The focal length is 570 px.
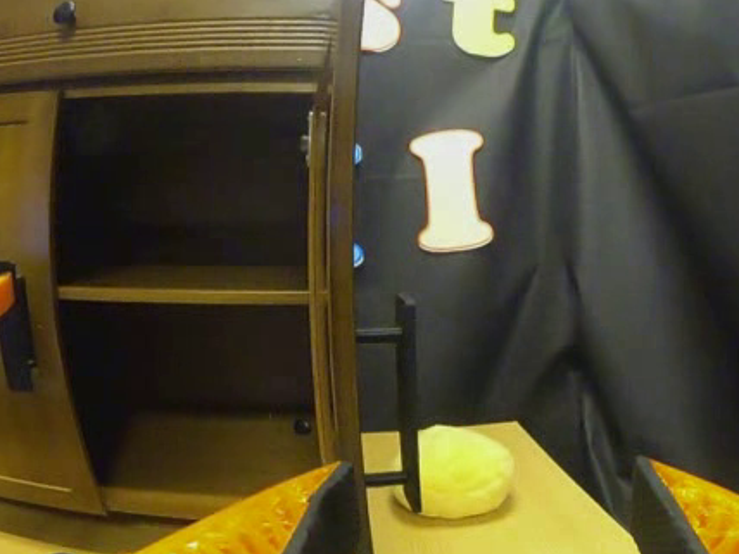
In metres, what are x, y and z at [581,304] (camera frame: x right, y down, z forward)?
(0.470, 0.075, 1.177)

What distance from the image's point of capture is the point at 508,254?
136.9cm

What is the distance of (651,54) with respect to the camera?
0.92 m

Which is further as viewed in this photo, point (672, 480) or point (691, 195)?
point (691, 195)

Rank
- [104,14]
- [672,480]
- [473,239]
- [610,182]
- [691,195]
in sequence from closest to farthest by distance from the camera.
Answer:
[672,480], [104,14], [691,195], [610,182], [473,239]

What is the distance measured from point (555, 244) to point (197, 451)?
1.00 metres

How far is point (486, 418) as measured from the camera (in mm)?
1418

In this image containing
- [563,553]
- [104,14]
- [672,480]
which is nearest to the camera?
[672,480]

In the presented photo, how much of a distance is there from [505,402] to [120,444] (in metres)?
0.99

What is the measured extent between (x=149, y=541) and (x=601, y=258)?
40.48 inches

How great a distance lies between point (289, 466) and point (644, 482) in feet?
2.17

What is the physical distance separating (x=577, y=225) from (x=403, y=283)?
0.45 meters

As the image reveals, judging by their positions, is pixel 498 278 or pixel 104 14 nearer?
pixel 104 14

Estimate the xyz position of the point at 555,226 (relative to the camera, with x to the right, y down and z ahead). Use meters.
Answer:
(0.466, -0.142, 1.335)

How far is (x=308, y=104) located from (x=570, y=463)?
1.14 m

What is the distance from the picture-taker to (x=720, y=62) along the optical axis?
71.3 centimetres

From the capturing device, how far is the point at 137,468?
0.68 m

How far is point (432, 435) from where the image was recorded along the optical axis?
0.78 metres

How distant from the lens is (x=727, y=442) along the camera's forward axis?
0.75 meters

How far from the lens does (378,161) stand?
51.43 inches

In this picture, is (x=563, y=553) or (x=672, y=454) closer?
(x=563, y=553)

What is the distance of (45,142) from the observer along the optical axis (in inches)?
18.40

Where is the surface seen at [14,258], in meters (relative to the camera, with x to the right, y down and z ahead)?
(-0.363, -0.013, 0.479)
